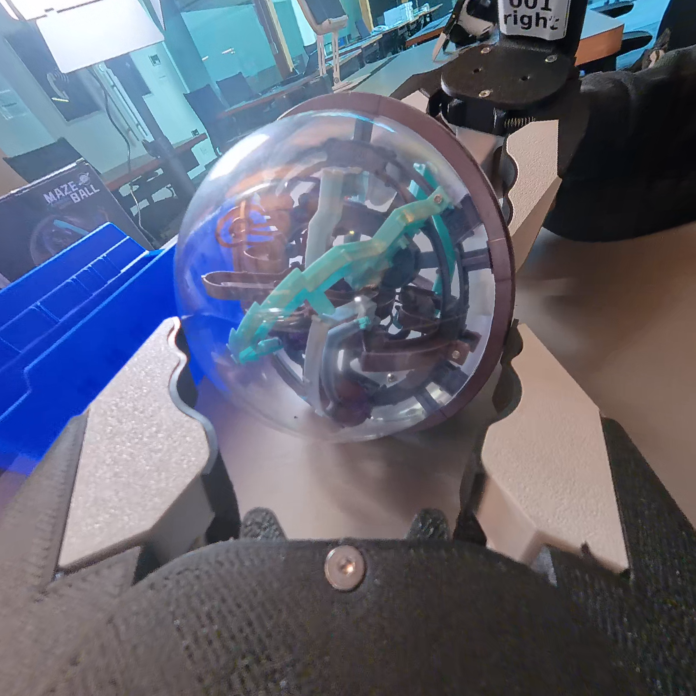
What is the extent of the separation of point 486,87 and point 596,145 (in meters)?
0.115

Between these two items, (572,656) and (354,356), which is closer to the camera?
(572,656)

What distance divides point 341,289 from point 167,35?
7.091 m

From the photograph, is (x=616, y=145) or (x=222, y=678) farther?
(x=616, y=145)

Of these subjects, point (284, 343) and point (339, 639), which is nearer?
point (339, 639)

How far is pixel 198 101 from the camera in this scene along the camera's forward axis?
3527 mm

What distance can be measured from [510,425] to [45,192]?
1.713 ft

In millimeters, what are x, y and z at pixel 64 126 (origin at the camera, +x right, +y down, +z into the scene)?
(-3352, -2616, 3832)

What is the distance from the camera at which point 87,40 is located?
20.87 inches

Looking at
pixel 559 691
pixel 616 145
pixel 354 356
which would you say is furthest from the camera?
pixel 616 145

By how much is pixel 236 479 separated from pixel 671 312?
0.284 meters

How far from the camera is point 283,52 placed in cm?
446.7

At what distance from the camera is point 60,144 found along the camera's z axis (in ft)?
6.944

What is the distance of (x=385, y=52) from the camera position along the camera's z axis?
4680mm

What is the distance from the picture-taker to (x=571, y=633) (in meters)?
0.045

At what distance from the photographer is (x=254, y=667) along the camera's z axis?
0.137ft

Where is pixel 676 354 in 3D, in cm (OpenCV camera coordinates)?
(17.7, 0.3, 18.0)

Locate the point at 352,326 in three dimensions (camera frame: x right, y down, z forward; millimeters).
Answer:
(1, -8, 116)

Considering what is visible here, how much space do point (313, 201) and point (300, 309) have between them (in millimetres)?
38

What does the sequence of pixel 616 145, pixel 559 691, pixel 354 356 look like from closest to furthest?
pixel 559 691 < pixel 354 356 < pixel 616 145

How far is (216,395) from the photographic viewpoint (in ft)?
0.894

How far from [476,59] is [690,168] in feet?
0.609

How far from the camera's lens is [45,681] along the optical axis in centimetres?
4.3
